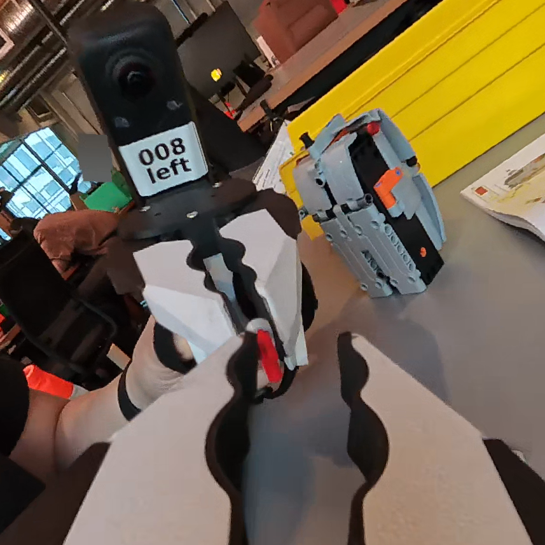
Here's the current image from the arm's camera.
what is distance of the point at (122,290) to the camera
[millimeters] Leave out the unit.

227

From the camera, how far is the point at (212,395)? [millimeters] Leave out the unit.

105

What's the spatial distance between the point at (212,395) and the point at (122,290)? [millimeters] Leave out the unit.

133

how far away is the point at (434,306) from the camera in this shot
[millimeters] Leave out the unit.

338

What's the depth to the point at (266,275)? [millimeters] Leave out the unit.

189

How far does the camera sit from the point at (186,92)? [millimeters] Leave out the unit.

274

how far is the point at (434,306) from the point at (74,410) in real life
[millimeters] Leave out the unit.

314

